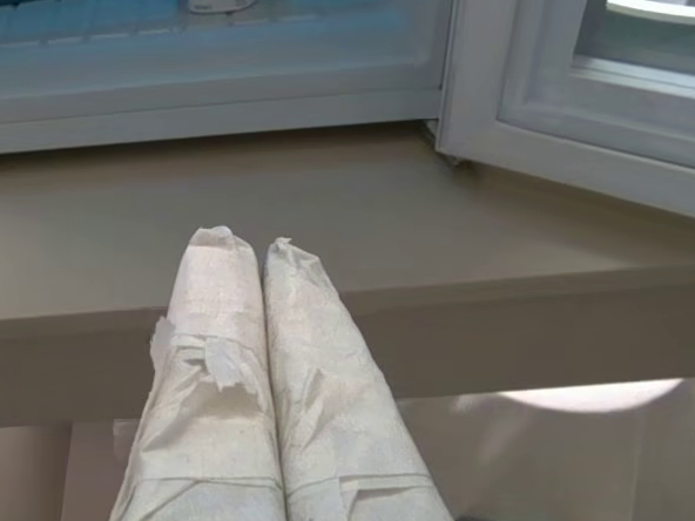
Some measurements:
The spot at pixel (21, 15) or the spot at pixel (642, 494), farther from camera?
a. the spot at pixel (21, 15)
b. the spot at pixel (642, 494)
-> b.
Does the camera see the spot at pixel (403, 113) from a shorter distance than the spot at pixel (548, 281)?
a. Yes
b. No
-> b.
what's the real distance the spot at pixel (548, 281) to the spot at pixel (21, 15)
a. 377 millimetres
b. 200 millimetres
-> a.
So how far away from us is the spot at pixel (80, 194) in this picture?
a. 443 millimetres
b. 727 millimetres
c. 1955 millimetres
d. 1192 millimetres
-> a.
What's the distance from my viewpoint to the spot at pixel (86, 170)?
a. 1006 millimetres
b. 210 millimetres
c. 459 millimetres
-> c.
